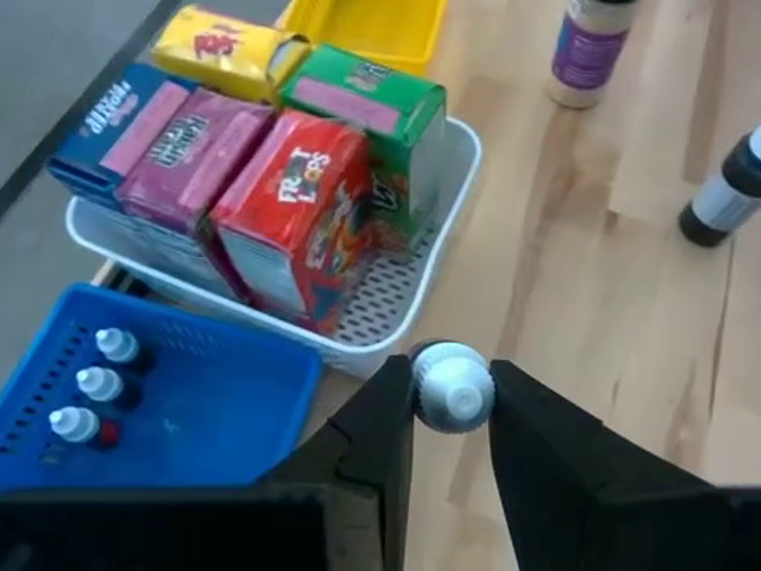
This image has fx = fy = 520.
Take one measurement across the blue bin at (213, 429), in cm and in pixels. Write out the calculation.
Real size ≈ 16.0 cm
Edge pixels: (1, 391), (318, 377)
Size in the image = sqrt((318 - 1)^2 + (391 - 377)^2) = 317 px
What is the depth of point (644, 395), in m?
0.305
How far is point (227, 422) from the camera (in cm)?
30.0
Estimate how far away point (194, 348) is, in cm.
30.5
